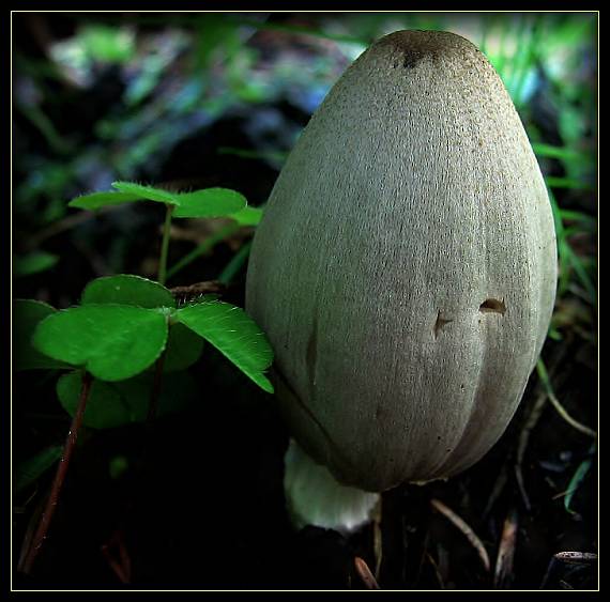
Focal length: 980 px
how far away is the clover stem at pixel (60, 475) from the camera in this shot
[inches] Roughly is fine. 6 inches
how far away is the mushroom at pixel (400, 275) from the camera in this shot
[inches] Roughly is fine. 6 inches
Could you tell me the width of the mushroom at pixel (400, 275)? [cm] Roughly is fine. 4 centimeters
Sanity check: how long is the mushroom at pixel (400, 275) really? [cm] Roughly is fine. 7 centimeters
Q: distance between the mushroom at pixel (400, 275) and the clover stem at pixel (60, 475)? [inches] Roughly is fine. 2 inches
